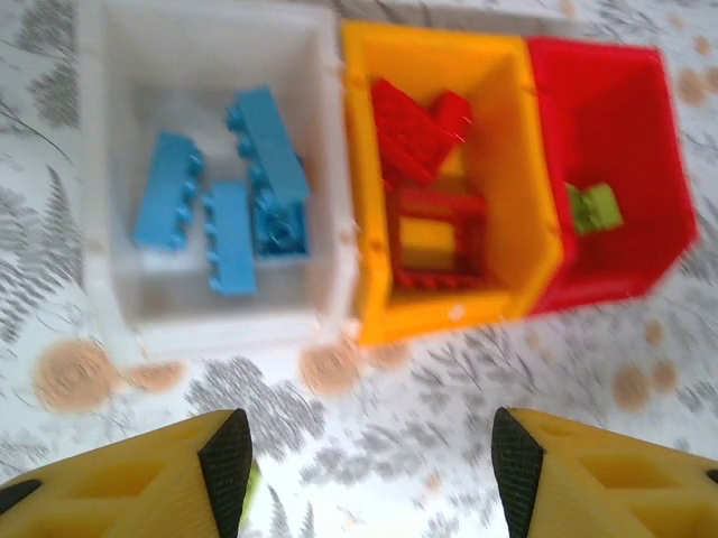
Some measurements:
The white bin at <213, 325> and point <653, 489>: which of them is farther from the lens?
white bin at <213, 325>

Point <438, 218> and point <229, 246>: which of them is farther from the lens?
point <438, 218>

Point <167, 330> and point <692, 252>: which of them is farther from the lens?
point <692, 252>

